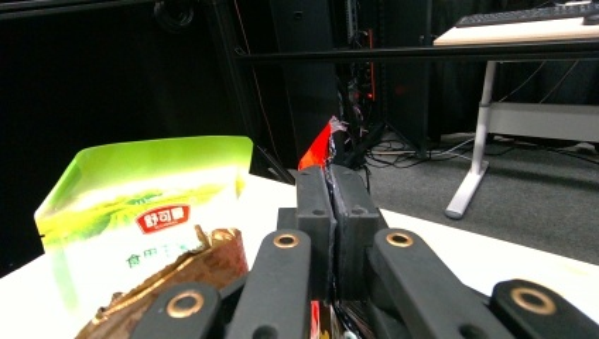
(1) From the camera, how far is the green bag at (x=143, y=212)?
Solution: 0.24 metres
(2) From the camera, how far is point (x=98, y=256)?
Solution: 0.22 metres
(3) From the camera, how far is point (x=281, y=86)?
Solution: 1.60 metres
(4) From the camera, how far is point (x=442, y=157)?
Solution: 1.76 metres
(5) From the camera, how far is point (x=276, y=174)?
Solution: 1.54 metres
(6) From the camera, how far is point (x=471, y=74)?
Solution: 1.68 metres
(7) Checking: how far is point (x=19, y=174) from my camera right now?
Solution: 0.91 metres
